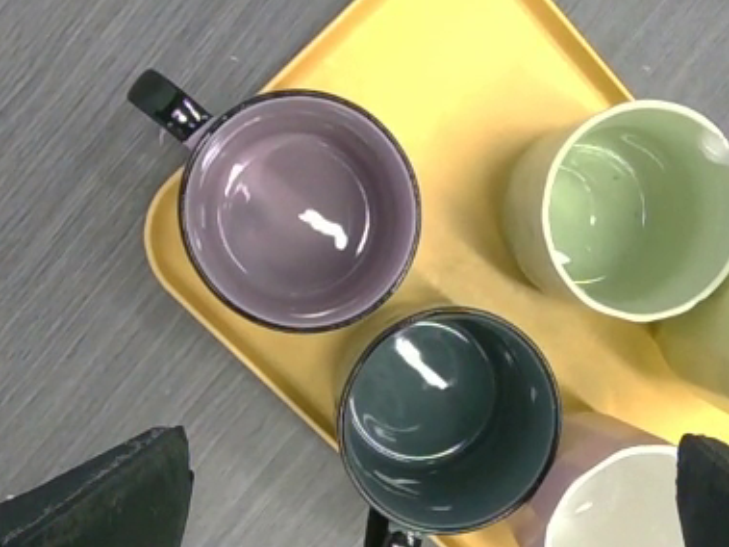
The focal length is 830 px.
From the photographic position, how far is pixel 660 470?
0.32 m

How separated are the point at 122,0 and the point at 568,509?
0.966ft

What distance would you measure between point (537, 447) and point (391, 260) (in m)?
0.10

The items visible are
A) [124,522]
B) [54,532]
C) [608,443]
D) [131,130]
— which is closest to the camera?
[54,532]

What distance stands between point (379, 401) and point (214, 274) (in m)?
0.12

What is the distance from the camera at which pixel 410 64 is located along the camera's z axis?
40.4 cm

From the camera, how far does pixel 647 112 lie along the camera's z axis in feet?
1.08

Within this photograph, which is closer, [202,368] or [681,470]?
[681,470]

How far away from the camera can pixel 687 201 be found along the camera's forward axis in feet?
1.20

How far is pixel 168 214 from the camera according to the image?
1.302ft

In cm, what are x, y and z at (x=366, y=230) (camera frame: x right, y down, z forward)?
(0.2, -1.7, 34.0)

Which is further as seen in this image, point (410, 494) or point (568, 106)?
point (568, 106)

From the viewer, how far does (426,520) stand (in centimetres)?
32.9

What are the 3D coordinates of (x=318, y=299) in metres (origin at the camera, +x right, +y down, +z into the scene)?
(-0.017, 0.011, 0.329)

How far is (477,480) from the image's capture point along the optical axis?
1.184ft

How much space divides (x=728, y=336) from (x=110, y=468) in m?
0.27

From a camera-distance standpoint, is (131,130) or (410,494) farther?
(131,130)

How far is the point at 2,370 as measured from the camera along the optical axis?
0.40 meters

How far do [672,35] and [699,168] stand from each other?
0.326 feet

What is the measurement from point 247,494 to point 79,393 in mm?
91

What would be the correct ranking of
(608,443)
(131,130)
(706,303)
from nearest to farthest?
(608,443), (706,303), (131,130)

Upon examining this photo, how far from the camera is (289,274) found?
352 millimetres

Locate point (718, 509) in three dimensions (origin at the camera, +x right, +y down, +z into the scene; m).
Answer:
(0.053, 0.035, 0.118)
